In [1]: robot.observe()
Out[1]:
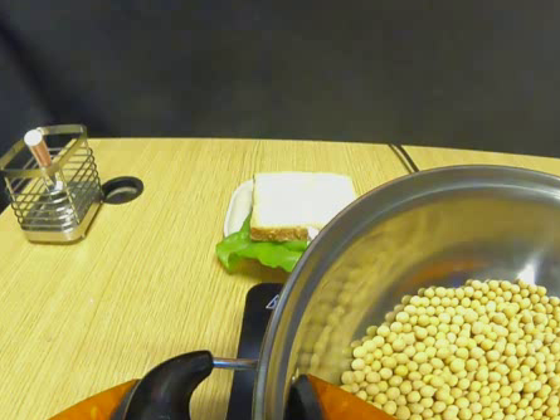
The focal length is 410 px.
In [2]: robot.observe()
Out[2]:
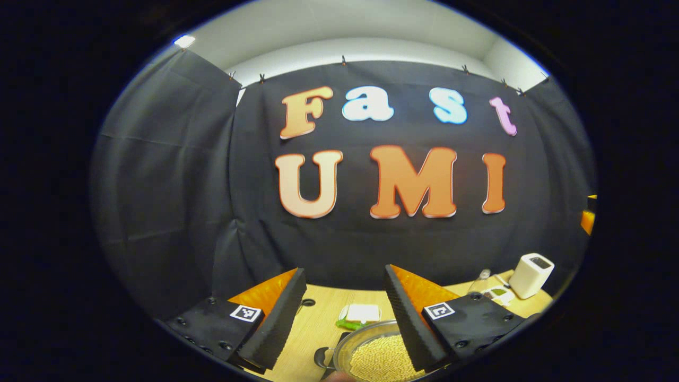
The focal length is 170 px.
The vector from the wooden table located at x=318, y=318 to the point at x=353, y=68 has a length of 52.1 in.
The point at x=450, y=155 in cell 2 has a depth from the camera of 21.5 in.
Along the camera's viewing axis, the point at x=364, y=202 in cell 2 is 24.6 in out.
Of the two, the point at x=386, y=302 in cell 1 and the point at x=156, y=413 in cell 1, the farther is the point at x=386, y=302 in cell 1.
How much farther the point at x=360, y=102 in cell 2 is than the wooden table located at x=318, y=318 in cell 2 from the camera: 9.8 in.
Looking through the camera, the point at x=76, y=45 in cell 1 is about 19.9 in away.
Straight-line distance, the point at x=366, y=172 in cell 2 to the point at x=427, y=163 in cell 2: 9.6 in.
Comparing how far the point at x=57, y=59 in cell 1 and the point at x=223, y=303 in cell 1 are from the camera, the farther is the point at x=57, y=59 in cell 1.
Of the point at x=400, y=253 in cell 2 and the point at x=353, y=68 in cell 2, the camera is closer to the point at x=400, y=253 in cell 2.
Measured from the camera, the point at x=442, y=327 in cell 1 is 8.2 in away.
